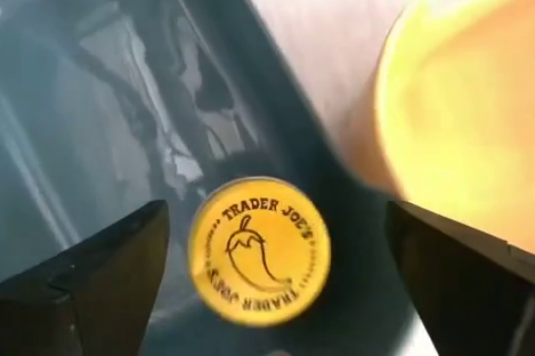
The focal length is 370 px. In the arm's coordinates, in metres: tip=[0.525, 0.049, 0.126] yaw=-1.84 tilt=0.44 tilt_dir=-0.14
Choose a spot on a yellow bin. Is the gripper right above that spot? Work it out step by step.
Yellow bin: pixel (488, 116)
Where the gripper would land: (278, 211)
Gap right in the picture ≈ 0.134 m
Gap up in the picture ≈ 0.049 m
Picture right, in the arm's axes = (cos(yaw), sin(yaw)) = (cos(-1.84), sin(-1.84)) = (-0.266, -0.964)
Picture up, in the arm's axes = (-sin(yaw), cos(yaw)) = (0.964, -0.266)
Move = gap right × picture right + gap up × picture up = 0.134 × (-0.266, -0.964) + 0.049 × (0.964, -0.266) = (0.012, -0.142) m
Goal = tip + move = (0.525, 0.049) + (0.012, -0.142) = (0.537, -0.093) m
Distance to move = √(0.012² + (-0.142)²) = 0.143 m
Lined up (within 0.02 m)? 0.143 ≥ 0.02, so no
